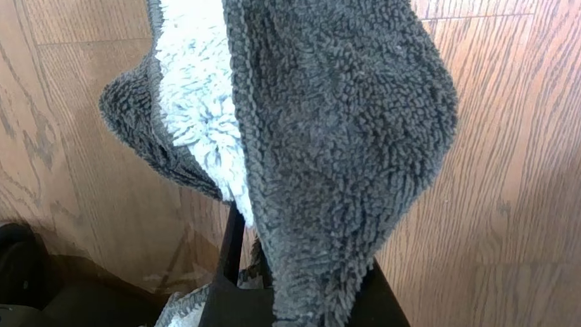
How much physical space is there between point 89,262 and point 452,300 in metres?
0.495

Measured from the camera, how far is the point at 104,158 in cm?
45.9

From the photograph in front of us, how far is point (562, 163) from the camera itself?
504 millimetres

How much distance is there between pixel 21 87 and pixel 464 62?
1.560 ft

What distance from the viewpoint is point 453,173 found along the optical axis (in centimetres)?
49.9

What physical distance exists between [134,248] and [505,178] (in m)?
0.464

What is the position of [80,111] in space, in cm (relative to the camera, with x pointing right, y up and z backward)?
(-23.5, 5.9, -43.4)

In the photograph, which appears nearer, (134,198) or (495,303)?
(134,198)

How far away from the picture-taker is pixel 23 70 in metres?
0.411

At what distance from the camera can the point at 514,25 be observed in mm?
436

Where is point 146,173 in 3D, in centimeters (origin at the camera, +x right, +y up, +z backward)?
(-17.4, -1.1, -47.1)

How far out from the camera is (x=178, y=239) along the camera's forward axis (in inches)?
20.04

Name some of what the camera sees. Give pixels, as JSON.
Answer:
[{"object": "cloth", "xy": [327, 124]}]

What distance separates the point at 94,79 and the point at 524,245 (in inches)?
22.03

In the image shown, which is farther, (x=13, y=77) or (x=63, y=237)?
(x=63, y=237)

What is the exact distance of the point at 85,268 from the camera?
20.38 inches

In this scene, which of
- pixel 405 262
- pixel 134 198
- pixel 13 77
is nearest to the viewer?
pixel 13 77

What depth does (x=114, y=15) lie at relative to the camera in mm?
398
